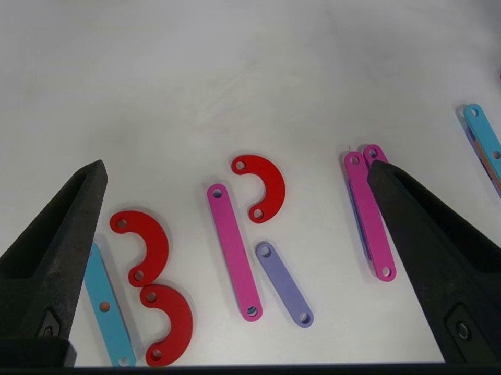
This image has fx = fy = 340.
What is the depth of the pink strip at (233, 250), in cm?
31.6
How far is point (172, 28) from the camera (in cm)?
35.7
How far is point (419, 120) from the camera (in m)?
0.36
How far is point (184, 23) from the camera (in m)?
0.36
